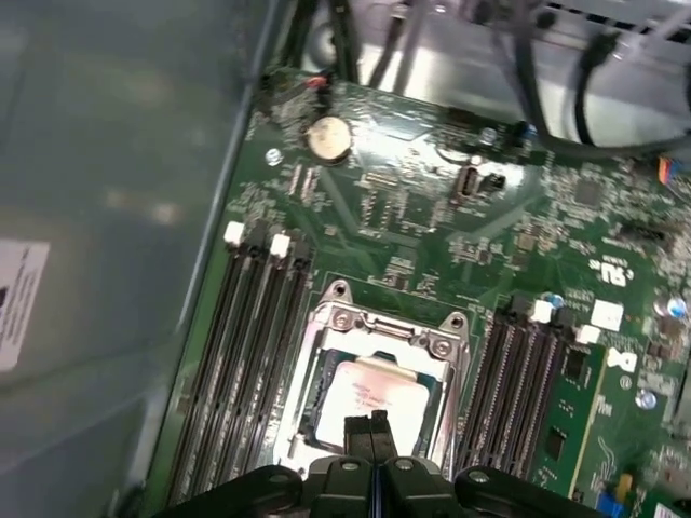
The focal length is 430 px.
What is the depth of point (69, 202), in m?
0.101
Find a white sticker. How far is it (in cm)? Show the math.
Pixel: (608, 313)
Edges: (593, 311), (621, 319)
Size in pixels = sqrt((621 - 593)**2 + (319 - 311)**2) = 29 px
Real size ~ 1.4 cm
Depth = focal length * real size / size in pixels = 430 * 1.4 / 29 = 20.8 cm
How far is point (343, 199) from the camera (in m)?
0.200
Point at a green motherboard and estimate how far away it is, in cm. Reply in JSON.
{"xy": [433, 209], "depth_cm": 20.0}
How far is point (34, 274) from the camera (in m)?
0.096
